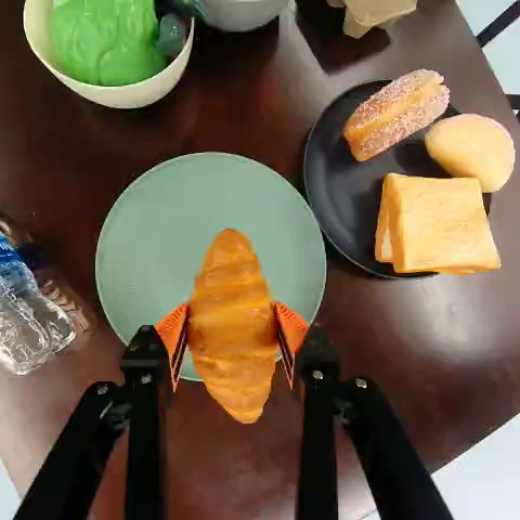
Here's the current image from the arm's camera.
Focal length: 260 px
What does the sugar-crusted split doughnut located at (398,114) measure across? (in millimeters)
59 mm.
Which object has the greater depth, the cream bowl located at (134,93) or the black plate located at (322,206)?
The black plate.
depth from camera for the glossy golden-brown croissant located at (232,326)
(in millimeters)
166 mm.
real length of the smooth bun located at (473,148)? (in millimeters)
104 mm.
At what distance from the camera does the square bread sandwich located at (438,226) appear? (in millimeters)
287 mm.
